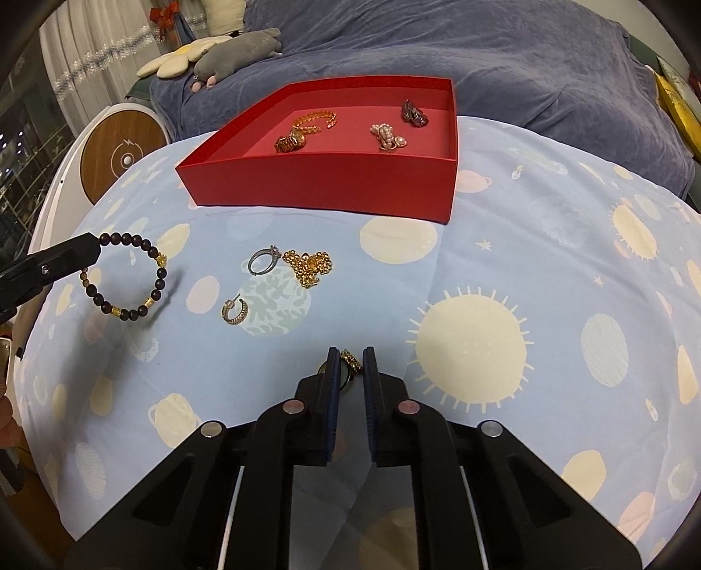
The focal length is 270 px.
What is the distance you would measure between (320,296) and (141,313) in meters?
0.133

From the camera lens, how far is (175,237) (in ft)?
0.707

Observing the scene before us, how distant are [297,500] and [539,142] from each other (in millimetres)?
391

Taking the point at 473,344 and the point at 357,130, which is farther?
the point at 357,130

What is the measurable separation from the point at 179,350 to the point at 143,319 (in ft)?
0.190

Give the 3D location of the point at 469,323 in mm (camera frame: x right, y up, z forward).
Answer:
(63, -21, 134)

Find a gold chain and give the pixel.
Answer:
(309, 265)

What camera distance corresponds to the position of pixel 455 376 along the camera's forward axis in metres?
0.119

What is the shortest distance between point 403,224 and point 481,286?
2.69 inches

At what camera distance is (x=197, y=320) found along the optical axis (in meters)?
0.158

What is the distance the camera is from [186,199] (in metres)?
0.253

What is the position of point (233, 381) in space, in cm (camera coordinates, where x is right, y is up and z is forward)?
(-6.5, -5.3, 13.2)

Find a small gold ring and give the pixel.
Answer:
(352,358)

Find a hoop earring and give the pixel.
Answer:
(235, 311)

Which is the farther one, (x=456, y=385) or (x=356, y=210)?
(x=356, y=210)

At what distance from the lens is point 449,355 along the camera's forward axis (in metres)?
0.126

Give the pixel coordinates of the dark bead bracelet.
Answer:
[132, 276]

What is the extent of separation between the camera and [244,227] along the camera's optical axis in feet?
0.665

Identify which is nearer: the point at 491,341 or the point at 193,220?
the point at 491,341

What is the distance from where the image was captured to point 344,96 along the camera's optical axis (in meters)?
0.319

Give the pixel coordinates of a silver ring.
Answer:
(263, 260)

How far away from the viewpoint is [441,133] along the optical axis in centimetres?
25.4
